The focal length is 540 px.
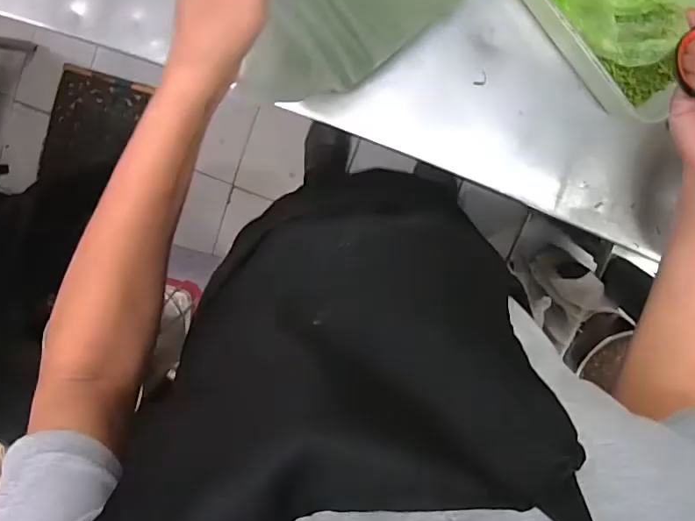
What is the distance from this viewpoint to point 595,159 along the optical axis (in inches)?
24.18

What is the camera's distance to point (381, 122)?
628mm

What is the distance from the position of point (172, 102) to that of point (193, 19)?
5.3cm

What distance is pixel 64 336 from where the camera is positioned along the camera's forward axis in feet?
1.126

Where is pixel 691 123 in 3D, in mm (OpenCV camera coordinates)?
(299, -122, 395)

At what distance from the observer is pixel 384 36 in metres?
0.510

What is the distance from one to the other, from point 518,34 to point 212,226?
1.185 meters

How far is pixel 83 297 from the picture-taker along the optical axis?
1.121 feet

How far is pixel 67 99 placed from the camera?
154.0cm

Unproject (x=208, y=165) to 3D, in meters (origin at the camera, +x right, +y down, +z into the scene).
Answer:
(-0.403, -0.268, 1.502)

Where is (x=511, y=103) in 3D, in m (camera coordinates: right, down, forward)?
(0.196, -0.192, 0.617)

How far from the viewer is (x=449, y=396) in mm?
243

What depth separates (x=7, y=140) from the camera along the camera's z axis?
64.41 inches

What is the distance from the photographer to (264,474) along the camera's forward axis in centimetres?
19.4

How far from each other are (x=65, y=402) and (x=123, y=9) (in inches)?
20.65
